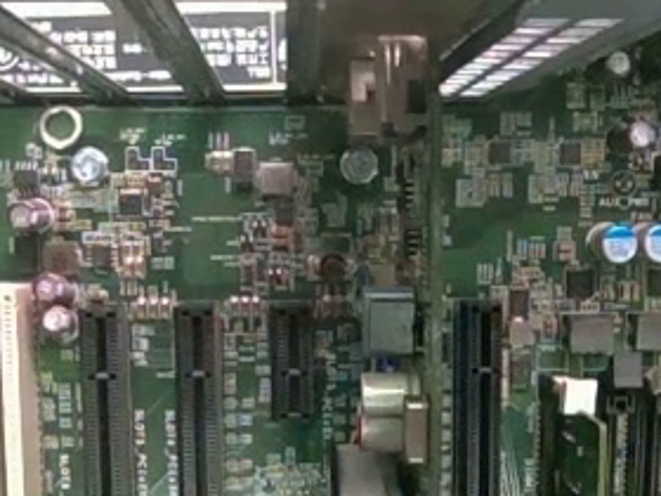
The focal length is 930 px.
Input: Give me the depth of the surface at (55,442).
Output: 8.0 inches
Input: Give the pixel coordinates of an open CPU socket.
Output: no open CPU socket in this image
Input: Tell me if the green board located at (216,341) is nearer to the camera than 5 inches. (yes/no)
Output: no
